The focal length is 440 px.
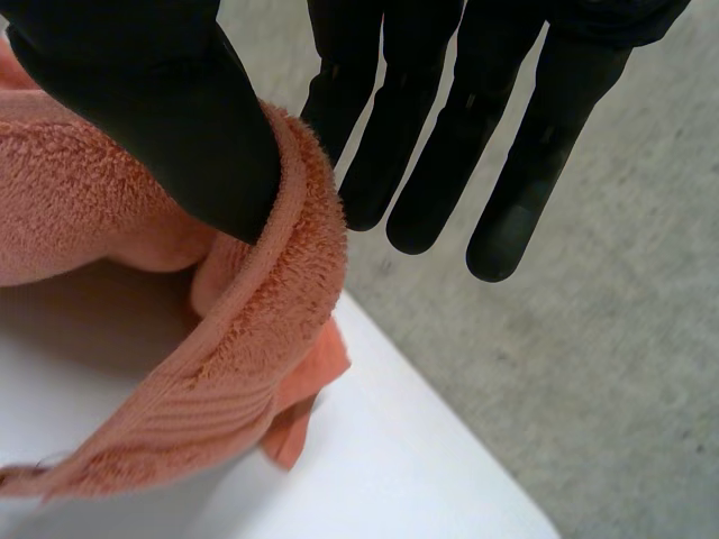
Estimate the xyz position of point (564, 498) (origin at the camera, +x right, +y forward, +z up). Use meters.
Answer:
(0.287, 0.601, -0.319)

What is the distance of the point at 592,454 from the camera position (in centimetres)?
58.5

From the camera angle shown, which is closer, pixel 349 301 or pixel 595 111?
pixel 595 111

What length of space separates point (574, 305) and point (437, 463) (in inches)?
10.52

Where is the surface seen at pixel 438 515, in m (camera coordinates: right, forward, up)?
(0.079, 0.420, -0.239)

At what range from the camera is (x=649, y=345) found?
548mm

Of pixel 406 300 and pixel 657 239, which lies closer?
pixel 657 239

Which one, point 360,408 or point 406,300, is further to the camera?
point 406,300

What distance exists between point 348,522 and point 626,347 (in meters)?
0.42

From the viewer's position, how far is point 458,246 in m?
0.61

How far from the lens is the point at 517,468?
2.030 ft

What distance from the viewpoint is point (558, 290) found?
575 mm

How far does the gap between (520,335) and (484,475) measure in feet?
0.61

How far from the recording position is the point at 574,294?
1.868ft

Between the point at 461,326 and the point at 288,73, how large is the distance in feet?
1.55

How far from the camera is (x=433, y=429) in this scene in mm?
551

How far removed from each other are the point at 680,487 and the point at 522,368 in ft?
0.77

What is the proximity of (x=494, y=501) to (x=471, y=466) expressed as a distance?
45mm

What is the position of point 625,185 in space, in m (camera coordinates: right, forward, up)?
(0.329, 0.536, 0.098)

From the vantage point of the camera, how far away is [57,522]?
8.05 inches

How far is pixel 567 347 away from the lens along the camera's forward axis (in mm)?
580
